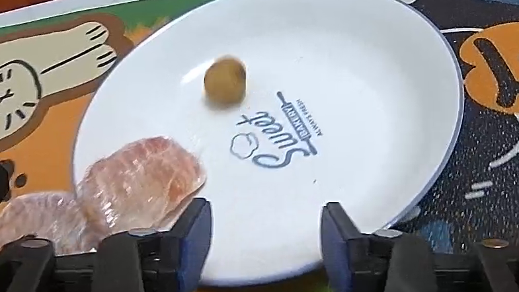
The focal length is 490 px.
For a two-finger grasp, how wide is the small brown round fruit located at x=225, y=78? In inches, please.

Somewhere near 1.0 in.

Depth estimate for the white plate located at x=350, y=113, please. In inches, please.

About 10.6 in.

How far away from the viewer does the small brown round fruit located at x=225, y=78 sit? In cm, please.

Looks like 29.1 cm.

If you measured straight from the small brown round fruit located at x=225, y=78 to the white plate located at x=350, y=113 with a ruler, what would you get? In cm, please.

About 7.6 cm apart.

